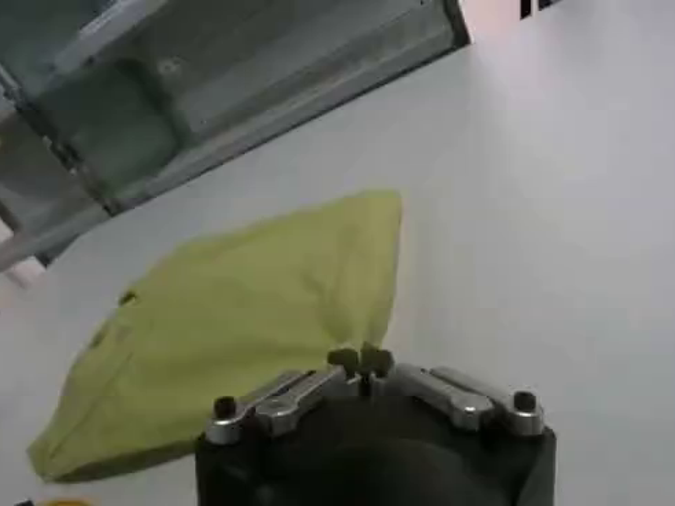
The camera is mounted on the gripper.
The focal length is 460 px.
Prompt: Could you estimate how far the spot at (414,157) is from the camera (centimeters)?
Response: Somewhere near 40.0 cm.

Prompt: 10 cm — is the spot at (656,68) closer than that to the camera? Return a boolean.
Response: False

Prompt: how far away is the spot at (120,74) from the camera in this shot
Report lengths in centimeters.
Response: 137.8 cm, roughly.

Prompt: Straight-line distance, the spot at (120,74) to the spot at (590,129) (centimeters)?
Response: Around 142.7 cm.

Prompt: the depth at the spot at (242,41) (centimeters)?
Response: The camera is 137.7 cm from the spot at (242,41).

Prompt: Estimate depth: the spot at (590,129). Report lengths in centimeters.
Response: Estimated at 29.7 cm.

